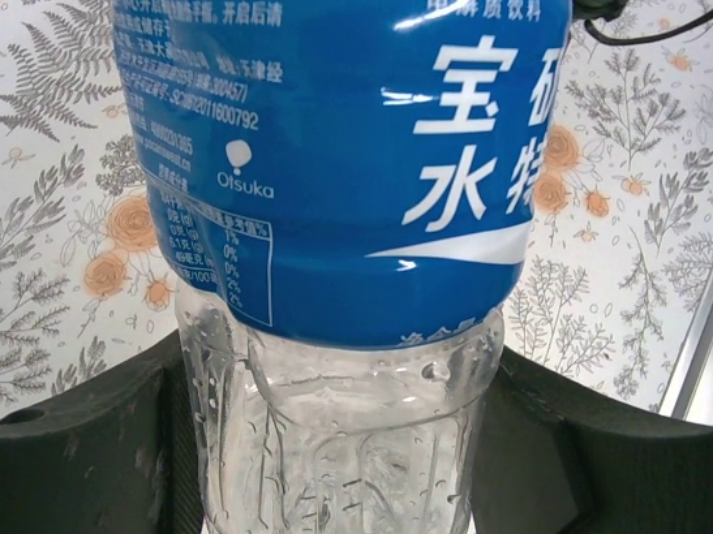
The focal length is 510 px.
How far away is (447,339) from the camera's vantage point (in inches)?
2.89

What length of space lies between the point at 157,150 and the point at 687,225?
0.450 m

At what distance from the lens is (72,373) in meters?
0.319

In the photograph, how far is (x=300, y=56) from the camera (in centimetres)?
5.2

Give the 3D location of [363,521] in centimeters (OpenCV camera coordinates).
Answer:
(0.1, 4.4, 8.9)

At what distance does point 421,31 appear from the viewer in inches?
2.13

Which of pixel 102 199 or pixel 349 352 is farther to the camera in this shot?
pixel 102 199

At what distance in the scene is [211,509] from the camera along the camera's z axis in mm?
102

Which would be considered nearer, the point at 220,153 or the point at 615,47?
the point at 220,153

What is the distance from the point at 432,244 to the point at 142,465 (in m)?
0.060

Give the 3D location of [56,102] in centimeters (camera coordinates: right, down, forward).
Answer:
(-22.5, -12.4, 36.7)

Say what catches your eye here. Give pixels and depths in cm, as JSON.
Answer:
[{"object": "blue-labelled bottle", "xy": [336, 140], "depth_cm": 5.5}]

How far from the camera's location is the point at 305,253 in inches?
2.43

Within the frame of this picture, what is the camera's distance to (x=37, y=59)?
1.228 ft

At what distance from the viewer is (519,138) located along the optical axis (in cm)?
6.6

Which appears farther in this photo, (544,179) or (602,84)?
(602,84)

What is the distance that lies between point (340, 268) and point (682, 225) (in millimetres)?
437

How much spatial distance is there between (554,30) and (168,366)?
8.7cm
